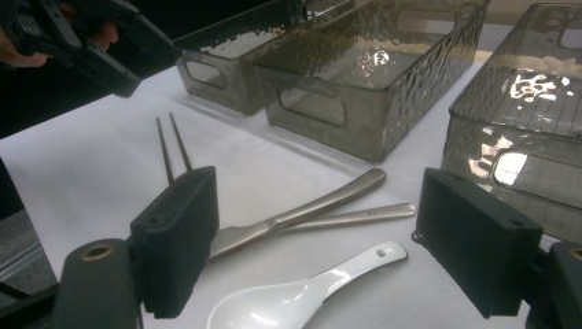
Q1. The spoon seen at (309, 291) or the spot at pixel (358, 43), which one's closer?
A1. the spoon seen at (309, 291)

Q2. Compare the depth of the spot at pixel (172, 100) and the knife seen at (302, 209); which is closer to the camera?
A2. the knife seen at (302, 209)

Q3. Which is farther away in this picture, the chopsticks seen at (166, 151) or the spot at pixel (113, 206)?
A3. the chopsticks seen at (166, 151)

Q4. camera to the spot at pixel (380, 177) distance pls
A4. 25.7 centimetres

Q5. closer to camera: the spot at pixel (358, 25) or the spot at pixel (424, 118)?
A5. the spot at pixel (424, 118)

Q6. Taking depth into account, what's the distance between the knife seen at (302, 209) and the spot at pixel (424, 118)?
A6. 18.0 centimetres

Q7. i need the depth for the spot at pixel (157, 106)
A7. 44.5 centimetres

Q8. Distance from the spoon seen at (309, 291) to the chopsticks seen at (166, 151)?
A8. 24.5 centimetres

